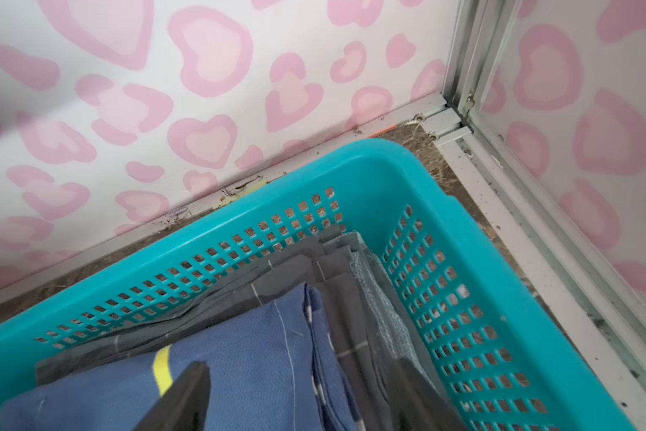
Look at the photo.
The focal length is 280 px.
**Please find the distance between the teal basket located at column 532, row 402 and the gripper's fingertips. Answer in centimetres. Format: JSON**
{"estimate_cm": 12.7}

